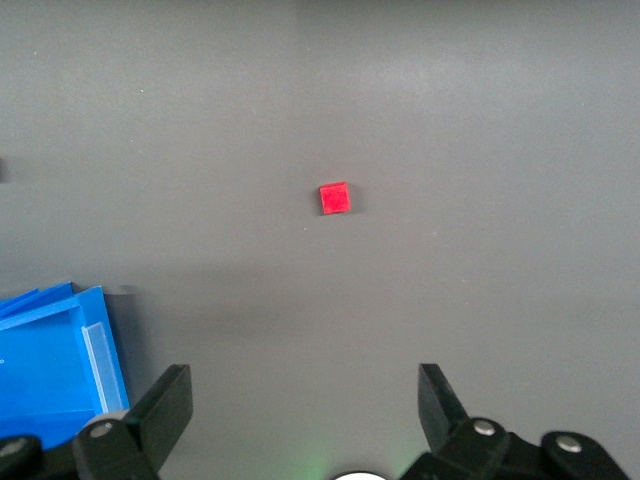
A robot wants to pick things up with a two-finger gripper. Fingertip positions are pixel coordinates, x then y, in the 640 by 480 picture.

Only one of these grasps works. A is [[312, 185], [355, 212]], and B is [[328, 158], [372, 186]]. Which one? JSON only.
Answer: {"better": "A", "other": "misses"}

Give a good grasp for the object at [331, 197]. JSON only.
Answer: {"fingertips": [[315, 201], [354, 193]]}

